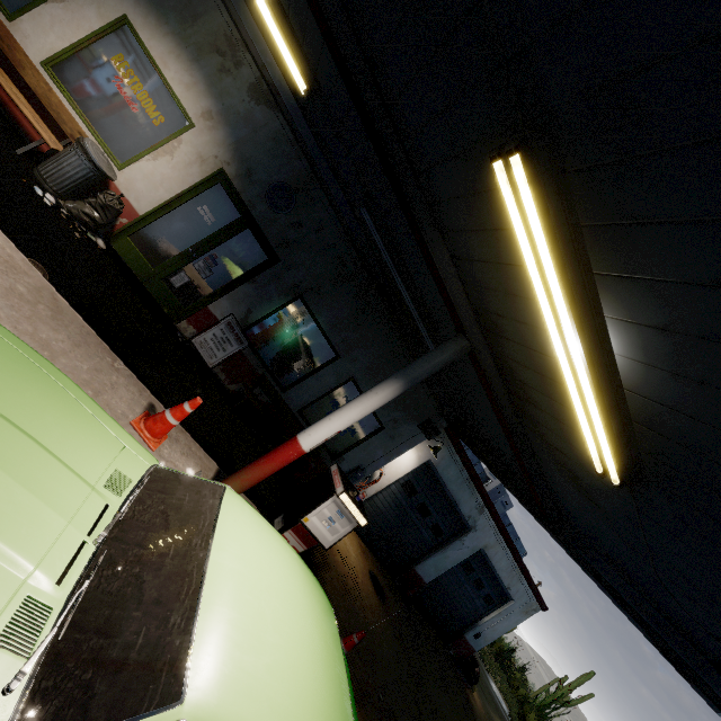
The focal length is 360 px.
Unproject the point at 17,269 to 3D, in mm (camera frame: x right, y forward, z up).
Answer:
(-3606, 3789, 953)

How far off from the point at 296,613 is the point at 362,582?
786cm

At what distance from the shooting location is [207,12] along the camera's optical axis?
237 inches

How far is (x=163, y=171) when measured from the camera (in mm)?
6559

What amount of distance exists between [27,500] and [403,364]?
7645mm

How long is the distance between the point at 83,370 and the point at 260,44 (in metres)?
6.08

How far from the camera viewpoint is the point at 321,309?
798cm

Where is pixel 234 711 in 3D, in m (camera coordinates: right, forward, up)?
(-0.55, 1.58, -1.54)

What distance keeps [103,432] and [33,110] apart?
6528 mm

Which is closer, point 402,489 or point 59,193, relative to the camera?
point 59,193

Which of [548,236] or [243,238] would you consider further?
[243,238]

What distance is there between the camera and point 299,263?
7.57m

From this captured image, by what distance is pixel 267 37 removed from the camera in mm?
5898

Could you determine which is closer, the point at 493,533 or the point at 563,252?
the point at 563,252

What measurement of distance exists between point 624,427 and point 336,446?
23.1ft

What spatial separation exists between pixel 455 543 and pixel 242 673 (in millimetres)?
12396

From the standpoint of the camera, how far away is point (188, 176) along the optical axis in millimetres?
6664

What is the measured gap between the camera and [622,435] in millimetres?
2967

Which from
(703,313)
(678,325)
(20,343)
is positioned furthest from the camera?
(20,343)

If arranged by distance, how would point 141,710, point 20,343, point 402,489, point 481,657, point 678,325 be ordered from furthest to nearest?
1. point 481,657
2. point 402,489
3. point 20,343
4. point 678,325
5. point 141,710

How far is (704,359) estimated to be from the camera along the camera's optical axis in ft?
6.43

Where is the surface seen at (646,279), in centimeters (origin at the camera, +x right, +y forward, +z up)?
(159, 201, 45)

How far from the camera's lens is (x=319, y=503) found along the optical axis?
4.67 m
